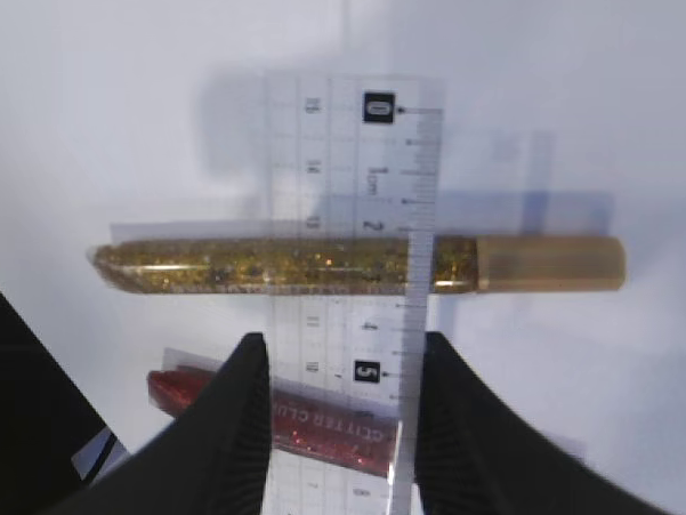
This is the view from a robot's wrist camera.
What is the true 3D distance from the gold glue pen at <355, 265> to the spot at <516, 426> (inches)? I get 2.5in.
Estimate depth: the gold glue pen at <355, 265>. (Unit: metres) The gold glue pen at <355, 265> sits about 0.137m away.
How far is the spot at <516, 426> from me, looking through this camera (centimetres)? About 8.3cm from the camera.
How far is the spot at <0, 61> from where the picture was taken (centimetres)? It's roughly 14.0cm from the lens.
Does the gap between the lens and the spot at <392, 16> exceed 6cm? yes
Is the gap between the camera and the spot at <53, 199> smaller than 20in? yes
